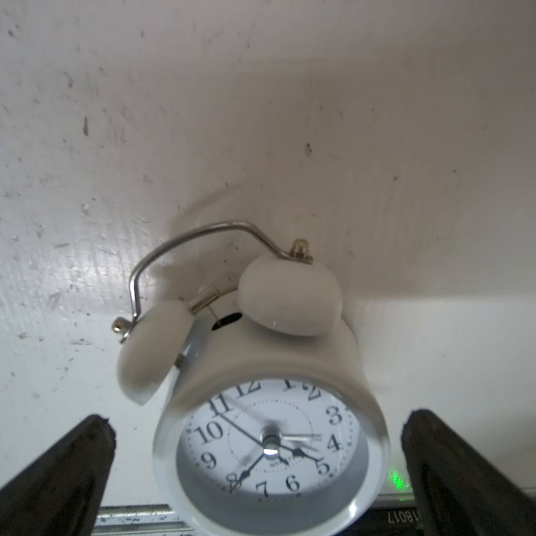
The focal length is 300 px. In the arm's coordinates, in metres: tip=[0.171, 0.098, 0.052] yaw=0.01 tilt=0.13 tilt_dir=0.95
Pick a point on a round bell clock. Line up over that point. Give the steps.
Round bell clock: pixel (270, 440)
Where the gripper would land: (252, 403)
Gap right in the image: about 0.007 m
Gap up in the image: about -0.015 m
Image right, in the arm's axes = (cos(yaw), sin(yaw)) = (cos(0.01), sin(0.01)) = (1.000, 0.010)
Image up, in the arm's axes = (-sin(yaw), cos(yaw)) = (-0.010, 1.000)
Move = gap right * image right + gap up * image up = 0.007 * (1.000, 0.010) + (-0.015) * (-0.010, 1.000) = (0.007, -0.015) m
New position = tip + move = (0.171, 0.098) + (0.007, -0.015) = (0.178, 0.083) m
Distance to move = sqrt(0.007^2 + (-0.015)^2) = 0.017 m
Lined up before moving (within 0.02 m)? 0.017 < 0.02, so yes
